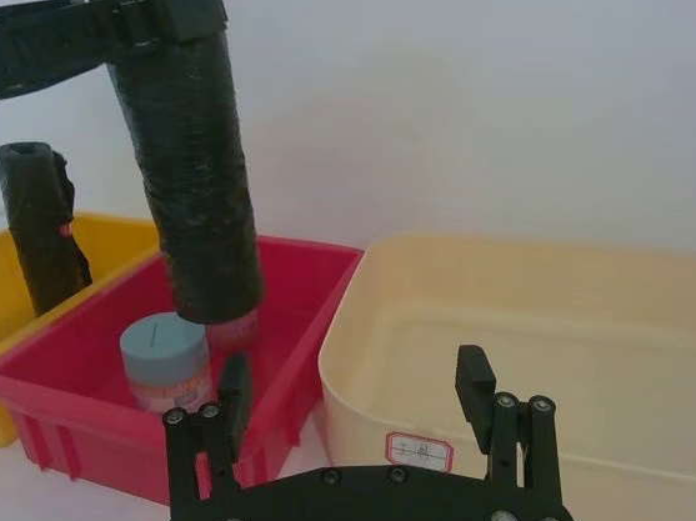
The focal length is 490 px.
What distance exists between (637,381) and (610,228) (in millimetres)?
146

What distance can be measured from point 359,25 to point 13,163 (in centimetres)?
31.0

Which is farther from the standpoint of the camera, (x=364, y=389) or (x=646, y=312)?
(x=646, y=312)

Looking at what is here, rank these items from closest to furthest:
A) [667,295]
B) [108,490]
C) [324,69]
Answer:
1. [108,490]
2. [667,295]
3. [324,69]

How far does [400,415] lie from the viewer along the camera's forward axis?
354mm

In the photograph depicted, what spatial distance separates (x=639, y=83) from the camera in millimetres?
403

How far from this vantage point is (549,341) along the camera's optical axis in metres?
0.431

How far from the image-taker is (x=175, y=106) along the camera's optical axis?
0.181m

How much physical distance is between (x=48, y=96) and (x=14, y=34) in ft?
1.696

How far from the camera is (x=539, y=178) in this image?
0.457 metres

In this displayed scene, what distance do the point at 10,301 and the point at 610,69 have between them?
0.587 meters

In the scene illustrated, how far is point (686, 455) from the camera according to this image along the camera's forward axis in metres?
0.318

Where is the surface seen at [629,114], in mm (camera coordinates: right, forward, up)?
(236, 414, 123)

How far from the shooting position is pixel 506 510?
10.6 centimetres

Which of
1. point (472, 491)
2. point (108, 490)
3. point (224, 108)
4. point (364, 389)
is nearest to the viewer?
point (472, 491)

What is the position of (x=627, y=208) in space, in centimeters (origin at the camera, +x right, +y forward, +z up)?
(25.2, 44.6, 4.7)

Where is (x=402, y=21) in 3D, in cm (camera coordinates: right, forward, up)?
(4.8, 43.0, 21.0)

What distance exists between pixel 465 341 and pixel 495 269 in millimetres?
73

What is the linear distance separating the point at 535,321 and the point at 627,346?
0.248ft

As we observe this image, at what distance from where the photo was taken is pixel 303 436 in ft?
1.062

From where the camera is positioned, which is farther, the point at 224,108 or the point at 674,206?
the point at 674,206

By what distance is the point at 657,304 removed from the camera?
0.419m
